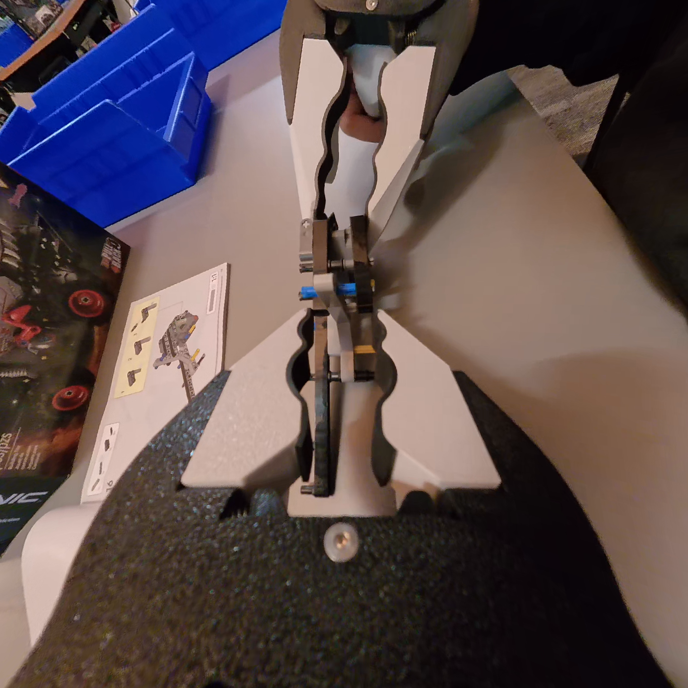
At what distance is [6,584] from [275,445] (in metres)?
0.334

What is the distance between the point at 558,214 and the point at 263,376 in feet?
0.658

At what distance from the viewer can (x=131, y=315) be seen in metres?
0.300

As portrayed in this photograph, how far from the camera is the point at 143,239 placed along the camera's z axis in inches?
13.96

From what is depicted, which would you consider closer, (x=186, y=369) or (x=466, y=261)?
(x=466, y=261)

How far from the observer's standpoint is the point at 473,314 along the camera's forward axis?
0.174 metres

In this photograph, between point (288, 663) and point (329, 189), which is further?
point (329, 189)

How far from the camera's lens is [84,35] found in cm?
219.9

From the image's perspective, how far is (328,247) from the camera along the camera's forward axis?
15.4 centimetres

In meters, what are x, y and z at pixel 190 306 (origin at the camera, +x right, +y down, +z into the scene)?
(-0.144, -0.035, 0.271)

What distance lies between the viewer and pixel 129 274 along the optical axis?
0.336m

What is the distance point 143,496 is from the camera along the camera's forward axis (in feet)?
0.198

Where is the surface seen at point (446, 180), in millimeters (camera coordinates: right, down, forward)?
(78, -125, 220)

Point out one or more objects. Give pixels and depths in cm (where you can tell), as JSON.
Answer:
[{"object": "long black beam", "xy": [321, 410], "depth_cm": 16.9}, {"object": "open instruction booklet", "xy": [174, 353], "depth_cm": 25.5}, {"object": "dark lego box", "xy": [44, 335], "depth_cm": 25.4}, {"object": "table", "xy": [521, 297], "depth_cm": 16.8}, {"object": "blue pin", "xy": [308, 292]}]

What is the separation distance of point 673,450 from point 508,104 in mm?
253

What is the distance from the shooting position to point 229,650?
0.039 metres

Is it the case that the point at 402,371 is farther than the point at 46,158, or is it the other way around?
the point at 46,158

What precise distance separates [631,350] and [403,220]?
0.157 metres
